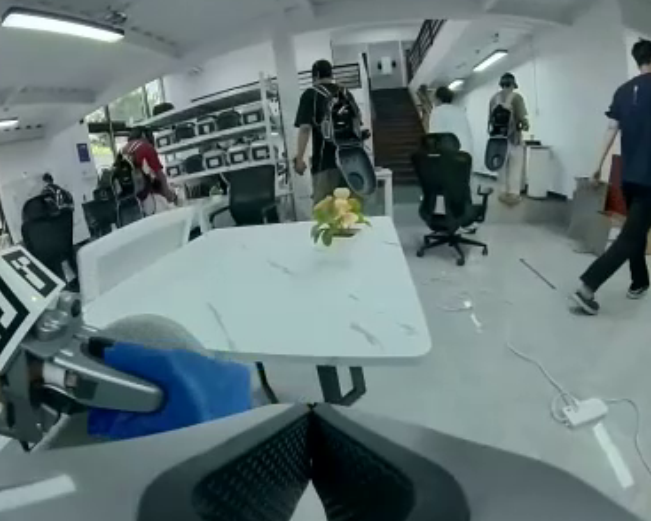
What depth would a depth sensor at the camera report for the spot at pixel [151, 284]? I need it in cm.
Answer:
Close to 56.7 centimetres.
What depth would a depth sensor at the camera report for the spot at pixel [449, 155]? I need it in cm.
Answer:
Close to 183.2 centimetres.
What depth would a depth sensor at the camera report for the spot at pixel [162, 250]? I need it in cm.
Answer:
Close to 74.2 centimetres.
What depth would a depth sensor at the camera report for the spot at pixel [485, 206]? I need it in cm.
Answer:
Close to 211.9 centimetres.
